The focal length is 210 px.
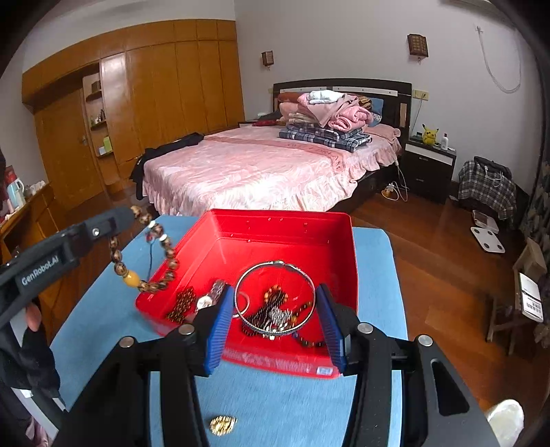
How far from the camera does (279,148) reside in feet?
3.892

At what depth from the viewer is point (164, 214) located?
1103 mm

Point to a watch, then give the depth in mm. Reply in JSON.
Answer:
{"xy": [209, 297], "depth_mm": 279}

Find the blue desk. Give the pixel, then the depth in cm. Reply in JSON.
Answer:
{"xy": [295, 406], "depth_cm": 16.3}

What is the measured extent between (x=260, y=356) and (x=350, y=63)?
2.668 m

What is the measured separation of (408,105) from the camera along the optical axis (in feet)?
4.838

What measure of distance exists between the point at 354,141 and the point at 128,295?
127.8 cm

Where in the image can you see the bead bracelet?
(147,261)

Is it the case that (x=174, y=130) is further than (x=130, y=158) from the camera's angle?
Yes

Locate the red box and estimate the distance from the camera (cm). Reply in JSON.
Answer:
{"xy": [275, 237], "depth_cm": 37.7}

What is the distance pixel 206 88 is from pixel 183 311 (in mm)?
3591

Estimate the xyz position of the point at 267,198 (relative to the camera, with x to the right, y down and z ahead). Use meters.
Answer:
(-0.030, -0.138, 0.815)

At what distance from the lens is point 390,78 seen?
147.6 centimetres

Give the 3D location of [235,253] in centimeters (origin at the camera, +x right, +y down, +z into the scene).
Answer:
(-7.1, 3.3, 37.1)

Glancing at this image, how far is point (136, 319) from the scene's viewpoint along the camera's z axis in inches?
10.13

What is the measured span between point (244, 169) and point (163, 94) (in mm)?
2693

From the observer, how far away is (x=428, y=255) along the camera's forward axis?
1.002 meters

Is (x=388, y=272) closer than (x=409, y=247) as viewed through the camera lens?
Yes

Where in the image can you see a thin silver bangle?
[275, 297]

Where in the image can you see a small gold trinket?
[223,424]

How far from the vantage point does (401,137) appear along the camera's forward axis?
5.569ft

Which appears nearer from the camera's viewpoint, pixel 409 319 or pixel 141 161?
pixel 409 319

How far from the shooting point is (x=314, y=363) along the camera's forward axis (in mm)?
160
